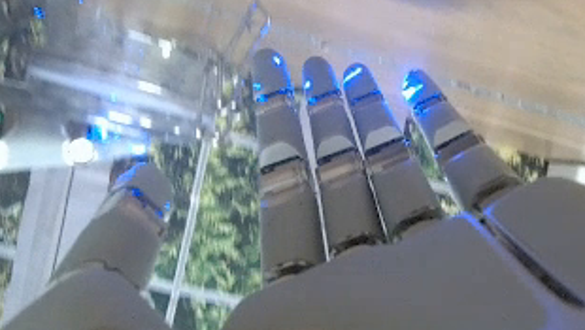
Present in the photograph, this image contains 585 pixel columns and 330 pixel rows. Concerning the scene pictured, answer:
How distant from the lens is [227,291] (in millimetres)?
587

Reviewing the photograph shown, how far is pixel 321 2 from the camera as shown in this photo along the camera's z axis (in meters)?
0.236

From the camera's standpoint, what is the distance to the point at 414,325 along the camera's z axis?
0.203ft

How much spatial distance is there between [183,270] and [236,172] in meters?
0.138

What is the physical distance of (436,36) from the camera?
0.230 m

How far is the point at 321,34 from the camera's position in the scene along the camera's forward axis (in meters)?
0.297

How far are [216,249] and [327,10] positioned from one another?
0.411m

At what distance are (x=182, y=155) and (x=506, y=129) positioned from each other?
0.410m

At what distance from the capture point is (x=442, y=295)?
6.3cm

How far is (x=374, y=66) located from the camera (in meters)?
0.339

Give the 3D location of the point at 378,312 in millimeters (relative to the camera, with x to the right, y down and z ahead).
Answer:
(14, 21, 65)

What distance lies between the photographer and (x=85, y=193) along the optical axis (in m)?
0.597

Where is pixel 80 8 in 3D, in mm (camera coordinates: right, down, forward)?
(-77, -54, 164)

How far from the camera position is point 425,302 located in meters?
0.064

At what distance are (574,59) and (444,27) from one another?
68 mm

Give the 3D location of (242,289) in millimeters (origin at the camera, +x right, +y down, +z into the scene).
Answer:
(-62, 151, 586)
